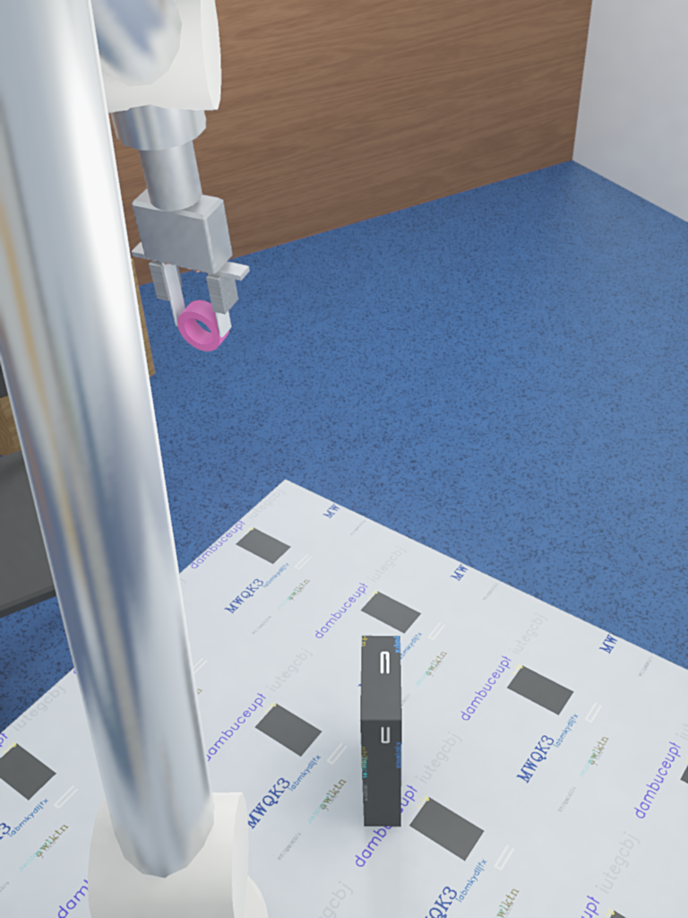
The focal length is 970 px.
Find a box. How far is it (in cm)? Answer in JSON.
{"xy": [381, 730], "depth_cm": 84.6}
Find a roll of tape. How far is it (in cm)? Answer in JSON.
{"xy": [195, 331], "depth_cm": 99.1}
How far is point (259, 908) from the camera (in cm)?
86.1
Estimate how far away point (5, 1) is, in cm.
41.3
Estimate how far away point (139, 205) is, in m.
0.877
